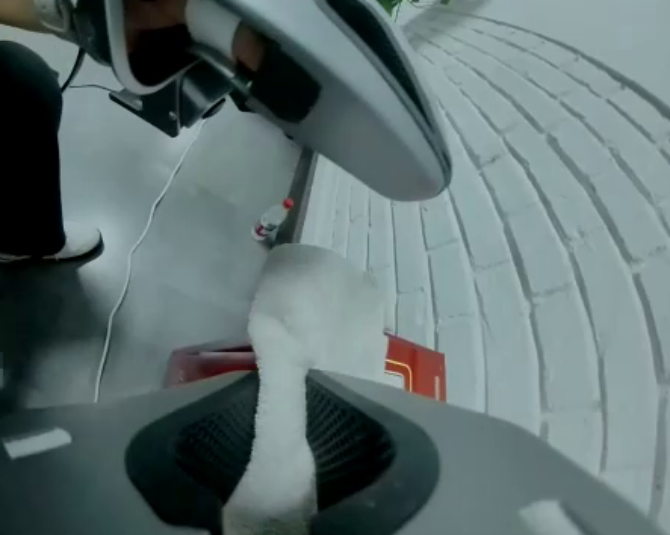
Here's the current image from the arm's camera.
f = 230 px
Operator: Estimate the distance from the camera to the point at 129,299. (Unit: centimetres) Return JSON.
Robot: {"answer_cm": 44}
Operator: How far are the point at 282,398 and the point at 165,207 from each other, in centimetres? Return JSON.
Robot: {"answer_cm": 75}
Operator: How far is the point at 496,177 from the point at 129,299, in centimetres? Return JSON.
Robot: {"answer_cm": 83}
Operator: Is the camera closer to the point at 147,183 than to the point at 244,203? Return JSON.
Robot: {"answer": true}
Operator: Can you estimate how far the point at 147,183 is from the point at 244,203, in centimetres? Return JSON.
Robot: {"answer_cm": 35}
Operator: What's the z-distance of the point at 188,213 from the camera, in centimetres? Return JSON.
Robot: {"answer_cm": 63}
Operator: I want to know how far the point at 496,177 is from the camera. (Unit: centimetres) Return JSON.
Robot: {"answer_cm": 32}
Operator: The point at 165,207 — depth, in centimetres? Return JSON.
Robot: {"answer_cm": 58}
